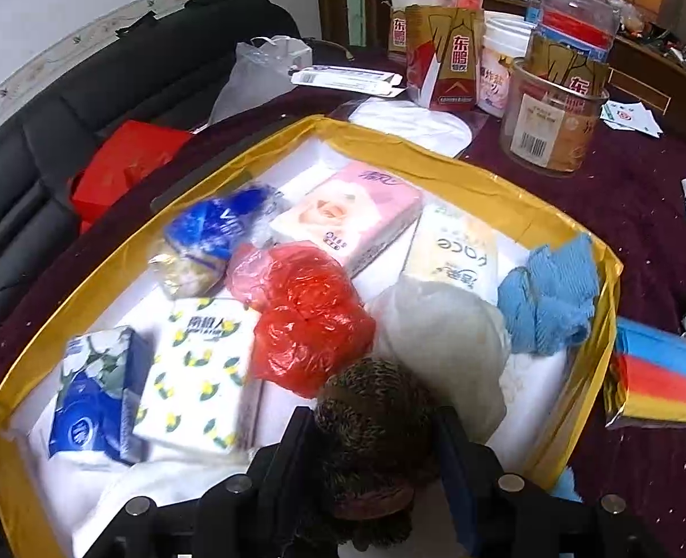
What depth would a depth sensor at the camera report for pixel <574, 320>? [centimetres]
12 cm

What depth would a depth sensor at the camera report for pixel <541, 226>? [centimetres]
17 cm

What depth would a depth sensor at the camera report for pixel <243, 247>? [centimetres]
18 cm

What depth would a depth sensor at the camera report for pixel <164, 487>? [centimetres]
11 cm

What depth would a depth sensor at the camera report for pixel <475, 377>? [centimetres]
11 cm

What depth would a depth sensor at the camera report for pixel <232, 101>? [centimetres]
78 cm

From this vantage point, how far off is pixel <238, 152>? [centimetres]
28 cm

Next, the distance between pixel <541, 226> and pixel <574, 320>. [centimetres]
7 cm

